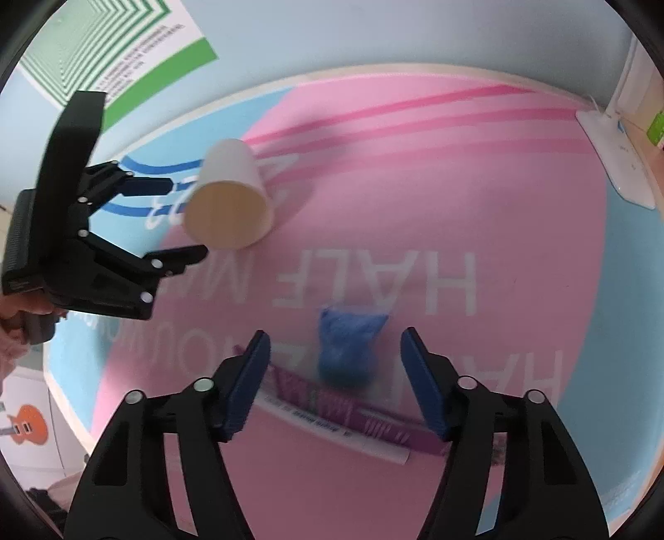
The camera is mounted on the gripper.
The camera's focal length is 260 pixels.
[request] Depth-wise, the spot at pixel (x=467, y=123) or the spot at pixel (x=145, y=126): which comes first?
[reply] The spot at pixel (x=467, y=123).
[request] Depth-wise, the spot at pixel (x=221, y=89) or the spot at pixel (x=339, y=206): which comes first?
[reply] The spot at pixel (x=339, y=206).
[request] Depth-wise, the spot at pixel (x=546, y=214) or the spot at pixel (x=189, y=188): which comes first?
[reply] The spot at pixel (x=546, y=214).
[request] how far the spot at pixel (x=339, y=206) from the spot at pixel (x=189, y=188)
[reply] Roughly 19.7 cm.
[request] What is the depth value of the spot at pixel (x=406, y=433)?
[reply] Roughly 12.3 cm.
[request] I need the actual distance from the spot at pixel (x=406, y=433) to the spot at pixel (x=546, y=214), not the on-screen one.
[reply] Roughly 19.9 cm.
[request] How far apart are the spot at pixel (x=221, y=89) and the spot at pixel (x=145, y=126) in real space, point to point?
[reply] Roughly 23.5 cm.
